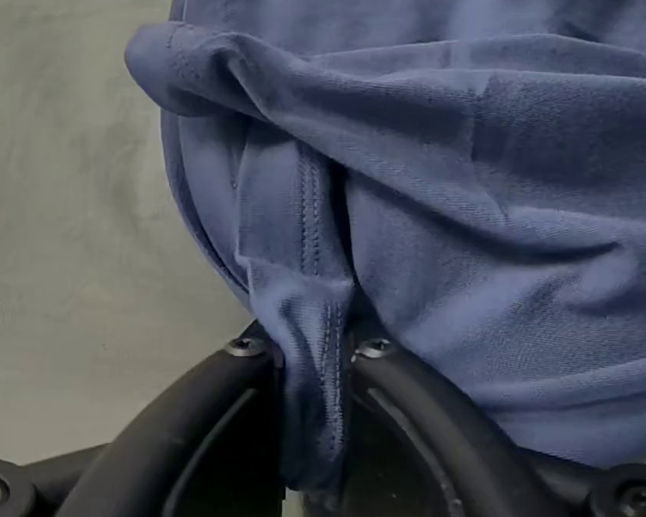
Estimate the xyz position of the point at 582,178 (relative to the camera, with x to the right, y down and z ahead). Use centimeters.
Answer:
(7.1, -1.8, 10.6)

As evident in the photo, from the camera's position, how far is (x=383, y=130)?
0.10m

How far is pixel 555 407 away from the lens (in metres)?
0.10

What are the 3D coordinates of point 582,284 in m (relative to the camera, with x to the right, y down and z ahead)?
(0.063, 0.010, 0.098)

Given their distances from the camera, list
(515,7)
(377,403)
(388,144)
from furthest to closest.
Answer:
1. (515,7)
2. (388,144)
3. (377,403)

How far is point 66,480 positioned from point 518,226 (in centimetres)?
10.7

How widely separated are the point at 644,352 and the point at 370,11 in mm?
138

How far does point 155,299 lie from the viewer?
0.11m

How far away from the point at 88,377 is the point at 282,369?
51 millimetres

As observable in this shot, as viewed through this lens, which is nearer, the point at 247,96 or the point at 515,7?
the point at 247,96

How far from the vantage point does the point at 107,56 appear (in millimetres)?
136

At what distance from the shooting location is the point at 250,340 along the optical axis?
98 millimetres

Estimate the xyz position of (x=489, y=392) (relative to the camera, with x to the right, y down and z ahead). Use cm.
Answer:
(3.8, 3.3, 9.7)

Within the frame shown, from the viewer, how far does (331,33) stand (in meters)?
0.13

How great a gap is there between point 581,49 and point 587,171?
0.154 ft

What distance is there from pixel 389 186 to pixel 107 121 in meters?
0.09

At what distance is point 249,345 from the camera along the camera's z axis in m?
0.10

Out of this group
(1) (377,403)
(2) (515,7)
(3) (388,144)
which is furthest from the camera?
(2) (515,7)

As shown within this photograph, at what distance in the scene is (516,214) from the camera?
10.2 cm

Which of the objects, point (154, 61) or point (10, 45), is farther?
point (10, 45)

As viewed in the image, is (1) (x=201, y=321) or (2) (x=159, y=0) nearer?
(1) (x=201, y=321)

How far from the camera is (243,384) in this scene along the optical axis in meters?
0.08

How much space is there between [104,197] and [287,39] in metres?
0.08
